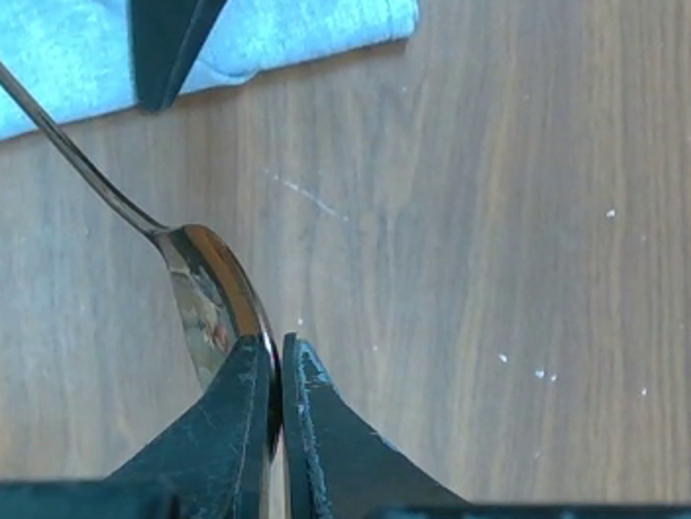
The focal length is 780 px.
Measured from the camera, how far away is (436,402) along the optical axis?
0.370 meters

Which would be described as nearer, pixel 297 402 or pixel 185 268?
pixel 297 402

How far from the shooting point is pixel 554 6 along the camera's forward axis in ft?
1.223

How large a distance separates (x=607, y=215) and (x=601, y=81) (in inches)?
2.50

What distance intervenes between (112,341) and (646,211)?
0.854 feet

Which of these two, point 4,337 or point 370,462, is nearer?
point 370,462

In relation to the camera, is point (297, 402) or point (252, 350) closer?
point (297, 402)

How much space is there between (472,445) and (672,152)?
16.9 cm

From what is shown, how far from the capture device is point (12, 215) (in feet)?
1.133

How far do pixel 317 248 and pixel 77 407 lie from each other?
13.4 cm

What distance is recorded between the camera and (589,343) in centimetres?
37.8

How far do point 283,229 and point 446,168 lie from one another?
8.2 centimetres

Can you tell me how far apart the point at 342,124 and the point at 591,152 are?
0.120 metres

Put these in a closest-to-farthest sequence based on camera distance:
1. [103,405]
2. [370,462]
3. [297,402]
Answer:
1. [370,462]
2. [297,402]
3. [103,405]

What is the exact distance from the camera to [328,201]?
1.189 ft

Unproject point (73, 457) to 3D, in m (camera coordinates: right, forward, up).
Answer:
(-0.127, 0.351, -0.092)

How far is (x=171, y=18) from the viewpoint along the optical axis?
0.184m

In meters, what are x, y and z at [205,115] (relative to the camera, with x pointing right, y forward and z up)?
(-0.065, 0.355, 0.067)

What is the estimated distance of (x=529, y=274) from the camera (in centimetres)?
37.4

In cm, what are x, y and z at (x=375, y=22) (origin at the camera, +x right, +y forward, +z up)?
(1.3, 33.8, 10.3)

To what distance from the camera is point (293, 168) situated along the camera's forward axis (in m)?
0.360

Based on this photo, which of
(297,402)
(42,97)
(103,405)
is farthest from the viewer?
(103,405)

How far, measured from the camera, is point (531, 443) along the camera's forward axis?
37.6cm
